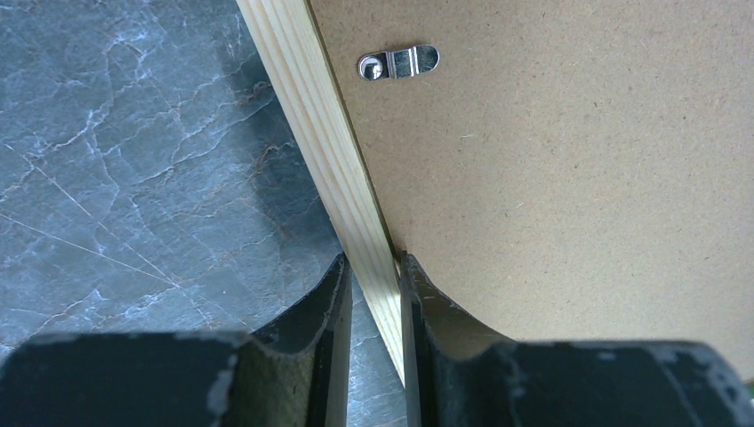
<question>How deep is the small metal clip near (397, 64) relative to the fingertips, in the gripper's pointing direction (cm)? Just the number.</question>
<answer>3.1</answer>
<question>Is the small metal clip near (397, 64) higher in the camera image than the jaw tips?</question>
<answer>yes</answer>
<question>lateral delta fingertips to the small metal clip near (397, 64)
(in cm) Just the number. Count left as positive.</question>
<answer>-0.6</answer>
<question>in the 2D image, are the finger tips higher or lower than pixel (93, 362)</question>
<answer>higher</answer>
